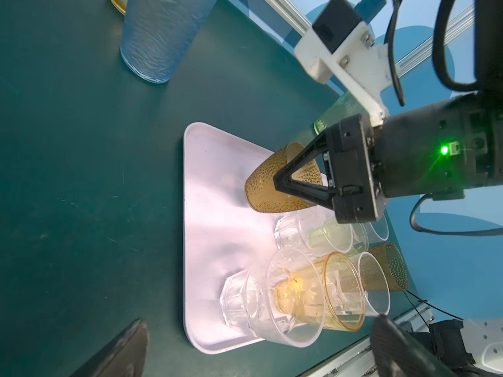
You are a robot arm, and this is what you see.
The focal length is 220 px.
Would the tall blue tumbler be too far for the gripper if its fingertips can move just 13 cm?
yep
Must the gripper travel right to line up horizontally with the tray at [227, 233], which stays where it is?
nope
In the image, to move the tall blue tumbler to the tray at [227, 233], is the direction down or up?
down
